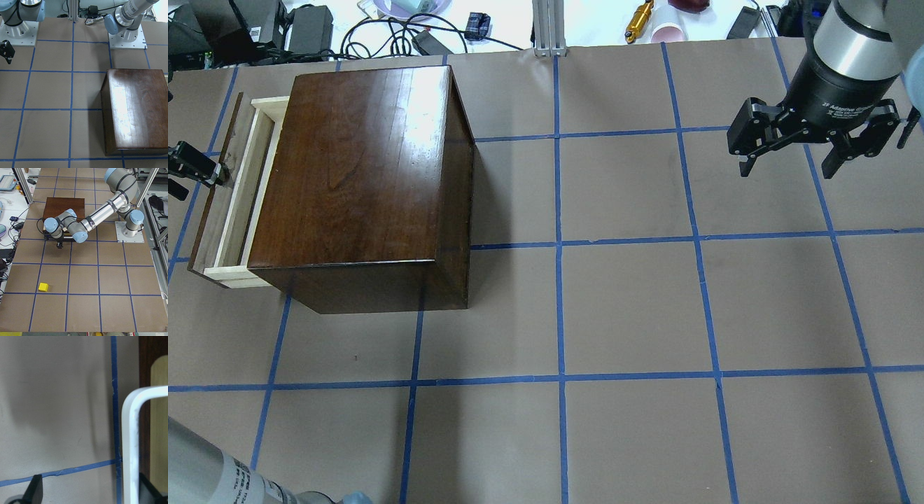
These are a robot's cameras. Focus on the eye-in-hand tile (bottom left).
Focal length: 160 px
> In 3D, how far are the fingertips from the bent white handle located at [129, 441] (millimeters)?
57 mm away.
